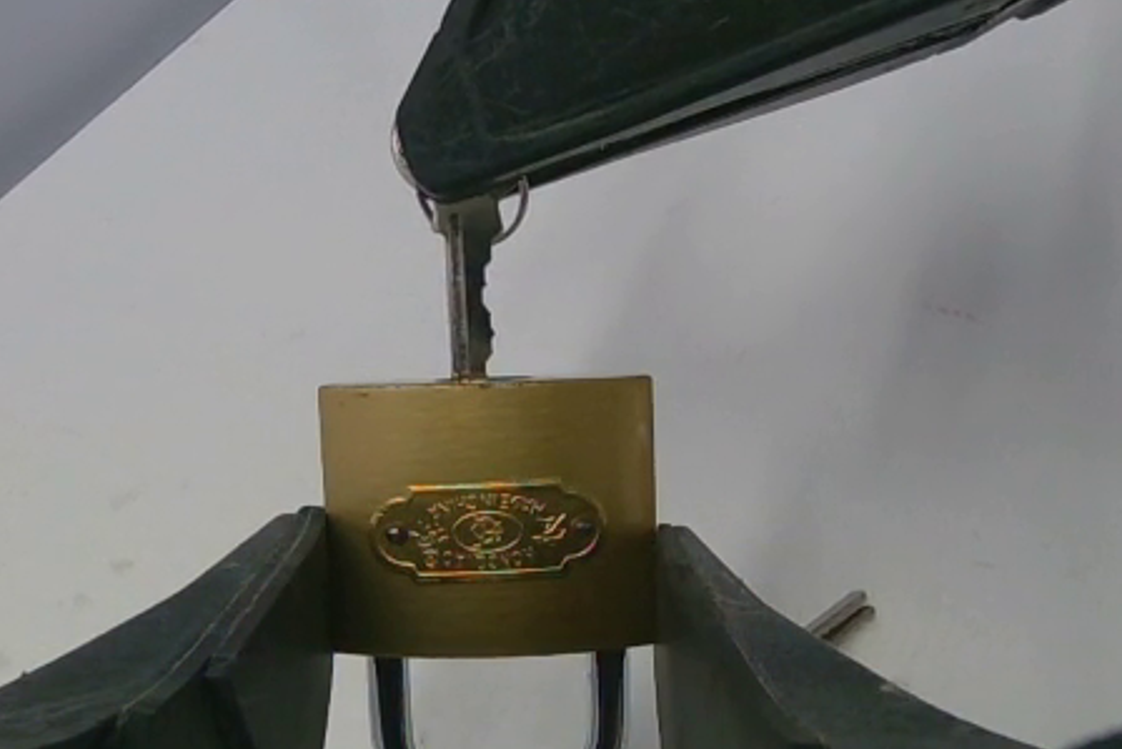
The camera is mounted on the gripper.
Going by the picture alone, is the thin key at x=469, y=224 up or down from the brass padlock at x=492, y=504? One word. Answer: Up.
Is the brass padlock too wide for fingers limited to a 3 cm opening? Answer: Yes.
